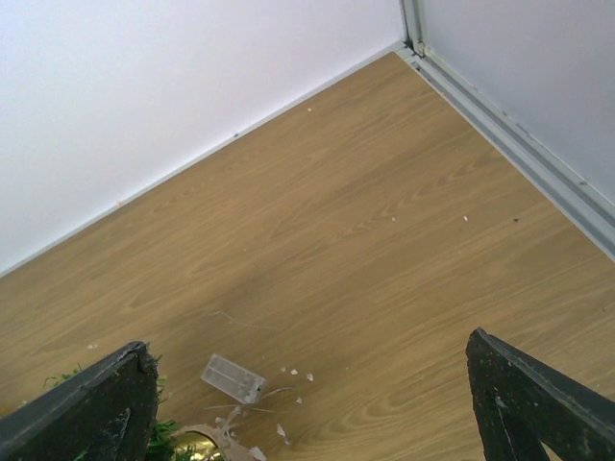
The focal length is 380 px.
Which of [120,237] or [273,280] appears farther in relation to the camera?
[120,237]

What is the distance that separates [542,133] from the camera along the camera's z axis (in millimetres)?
499

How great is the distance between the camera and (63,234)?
2.435ft

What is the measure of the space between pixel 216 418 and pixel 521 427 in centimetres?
42.4

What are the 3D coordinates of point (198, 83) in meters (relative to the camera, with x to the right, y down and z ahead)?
(-0.183, -0.247, 0.619)

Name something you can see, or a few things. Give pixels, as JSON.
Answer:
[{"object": "small clear box", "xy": [231, 377]}]

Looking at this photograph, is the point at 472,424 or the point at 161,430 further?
the point at 472,424

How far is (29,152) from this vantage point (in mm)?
607

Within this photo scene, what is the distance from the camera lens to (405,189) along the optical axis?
500 mm

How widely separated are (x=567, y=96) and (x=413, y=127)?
0.19 m

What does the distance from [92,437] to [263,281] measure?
43.9 cm

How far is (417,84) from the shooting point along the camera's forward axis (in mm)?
591

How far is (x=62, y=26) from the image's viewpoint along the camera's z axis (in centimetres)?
49.8

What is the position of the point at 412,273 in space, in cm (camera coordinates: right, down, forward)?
(12.1, 4.8, 43.9)

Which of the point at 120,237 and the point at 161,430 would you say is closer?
the point at 161,430

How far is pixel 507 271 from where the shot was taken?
0.40 meters

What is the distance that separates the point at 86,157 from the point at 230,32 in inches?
12.90

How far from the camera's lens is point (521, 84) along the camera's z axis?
1.588 ft
